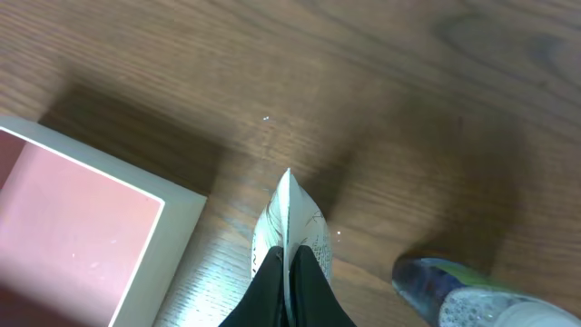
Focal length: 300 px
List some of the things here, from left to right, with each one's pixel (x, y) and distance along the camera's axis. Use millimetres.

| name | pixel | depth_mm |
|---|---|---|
| white box | [90, 236] | 272 |
| clear plastic bottle | [445, 293] | 178 |

